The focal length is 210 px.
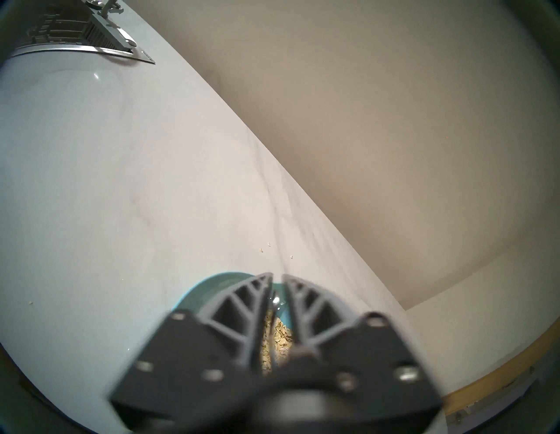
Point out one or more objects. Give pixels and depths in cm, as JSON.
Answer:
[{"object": "cereal", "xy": [280, 336], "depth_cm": 27.4}]

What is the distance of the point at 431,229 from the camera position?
1.01 meters

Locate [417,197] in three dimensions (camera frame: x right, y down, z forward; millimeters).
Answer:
(654, -87, 949)

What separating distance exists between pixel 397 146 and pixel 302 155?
1.340 ft

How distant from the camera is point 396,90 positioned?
766 millimetres

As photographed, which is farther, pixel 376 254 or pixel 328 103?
pixel 376 254

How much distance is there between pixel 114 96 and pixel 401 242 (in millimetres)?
1238

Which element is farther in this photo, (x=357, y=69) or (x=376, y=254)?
(x=376, y=254)

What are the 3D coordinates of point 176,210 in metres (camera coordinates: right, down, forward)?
(-0.138, -0.008, 0.281)

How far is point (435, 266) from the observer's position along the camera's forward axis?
1.10m

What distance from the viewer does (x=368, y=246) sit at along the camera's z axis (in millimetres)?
1101

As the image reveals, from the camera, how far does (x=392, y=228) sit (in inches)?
40.85

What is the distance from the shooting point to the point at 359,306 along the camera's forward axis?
22.92 inches

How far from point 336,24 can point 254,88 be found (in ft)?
1.32

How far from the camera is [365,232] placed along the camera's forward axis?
3.500ft

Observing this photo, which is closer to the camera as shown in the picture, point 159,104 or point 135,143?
point 135,143

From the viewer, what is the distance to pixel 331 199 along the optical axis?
101.2cm

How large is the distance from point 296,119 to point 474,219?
102.4cm
